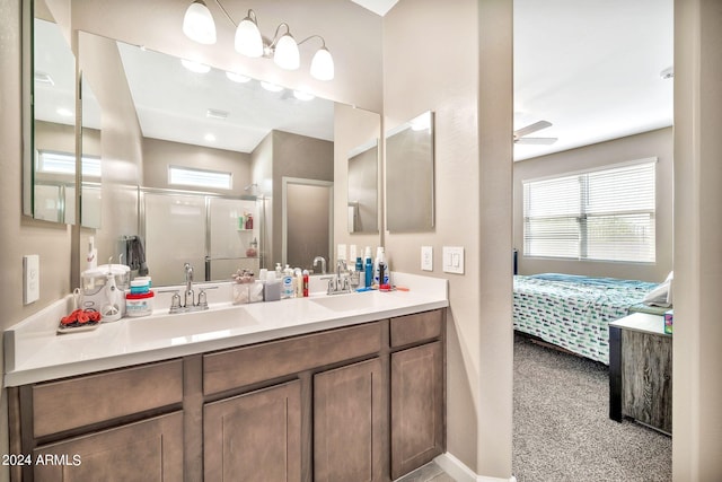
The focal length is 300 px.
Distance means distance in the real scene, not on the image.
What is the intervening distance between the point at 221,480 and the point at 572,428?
6.75 ft

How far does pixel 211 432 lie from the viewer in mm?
941

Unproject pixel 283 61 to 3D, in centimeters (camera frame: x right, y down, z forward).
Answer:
(-41, -94, 155)

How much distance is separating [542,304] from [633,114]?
105 inches

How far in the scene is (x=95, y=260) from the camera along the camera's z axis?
1.15 m

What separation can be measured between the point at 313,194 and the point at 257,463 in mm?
1342

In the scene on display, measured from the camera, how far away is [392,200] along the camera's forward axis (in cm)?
194

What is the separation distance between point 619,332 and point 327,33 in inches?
107

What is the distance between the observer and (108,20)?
1.24 m

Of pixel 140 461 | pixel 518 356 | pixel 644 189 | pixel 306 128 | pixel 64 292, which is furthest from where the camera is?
pixel 644 189

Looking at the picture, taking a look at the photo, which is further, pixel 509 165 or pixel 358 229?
pixel 358 229

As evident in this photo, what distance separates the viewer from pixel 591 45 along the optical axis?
7.66 ft

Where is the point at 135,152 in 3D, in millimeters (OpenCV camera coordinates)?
(-1034, -404, 1355)

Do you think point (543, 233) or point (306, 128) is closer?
point (306, 128)

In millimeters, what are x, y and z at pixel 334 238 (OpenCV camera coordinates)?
(-173, -15, 1926)

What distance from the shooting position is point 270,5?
162cm

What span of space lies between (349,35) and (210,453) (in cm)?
227

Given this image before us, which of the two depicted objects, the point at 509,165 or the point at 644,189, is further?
the point at 644,189

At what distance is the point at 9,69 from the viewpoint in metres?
0.77

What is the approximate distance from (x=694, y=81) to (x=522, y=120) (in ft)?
9.18

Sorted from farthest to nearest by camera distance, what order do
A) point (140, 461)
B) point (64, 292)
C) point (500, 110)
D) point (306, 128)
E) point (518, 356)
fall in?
point (518, 356)
point (306, 128)
point (500, 110)
point (64, 292)
point (140, 461)

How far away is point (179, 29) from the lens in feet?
4.57

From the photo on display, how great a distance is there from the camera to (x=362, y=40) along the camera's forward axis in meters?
1.97
